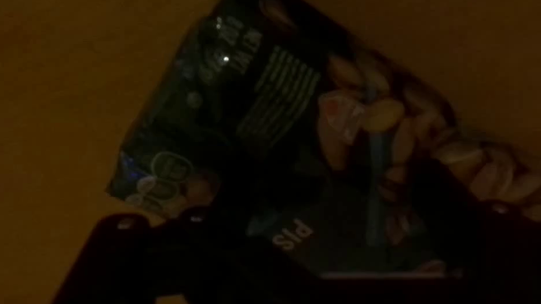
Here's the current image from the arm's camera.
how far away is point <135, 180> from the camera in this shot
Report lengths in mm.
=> 157
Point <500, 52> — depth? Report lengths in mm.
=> 160
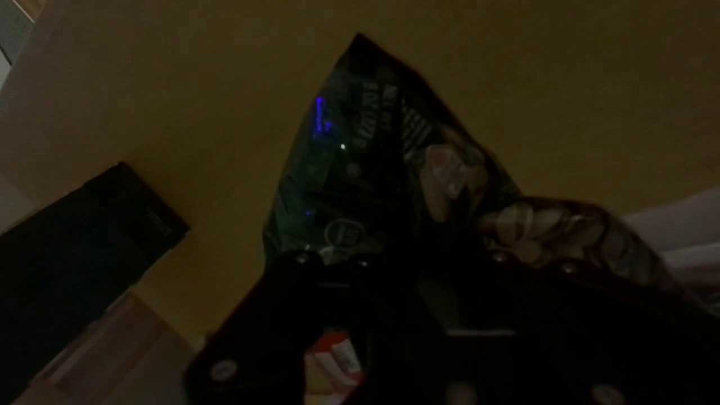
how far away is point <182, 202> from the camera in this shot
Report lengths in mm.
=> 464
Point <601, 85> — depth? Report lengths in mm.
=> 250
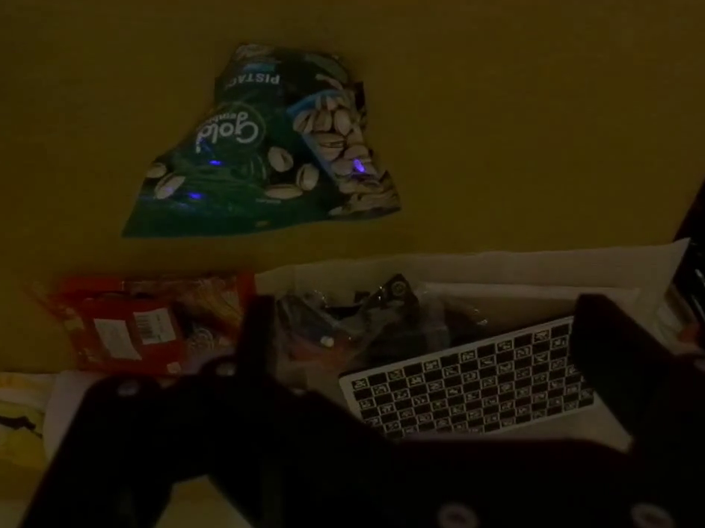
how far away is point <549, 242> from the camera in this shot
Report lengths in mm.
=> 545
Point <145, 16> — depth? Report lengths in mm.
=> 391
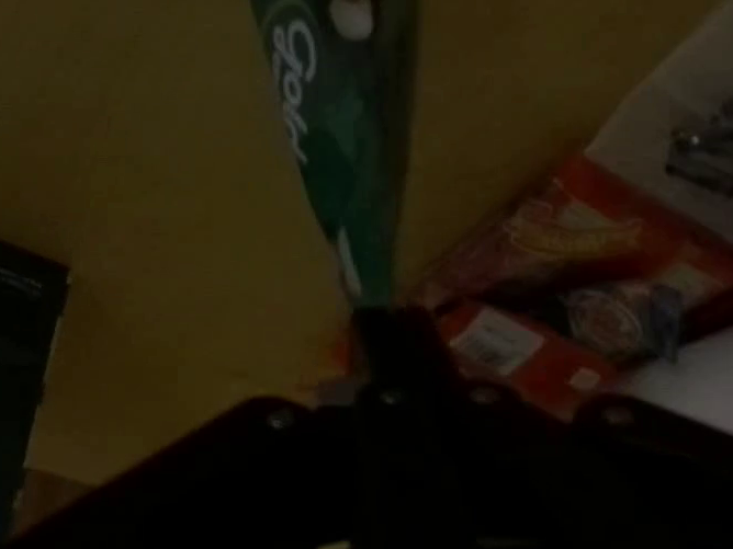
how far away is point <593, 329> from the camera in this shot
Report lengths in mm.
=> 444
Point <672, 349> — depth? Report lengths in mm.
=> 450
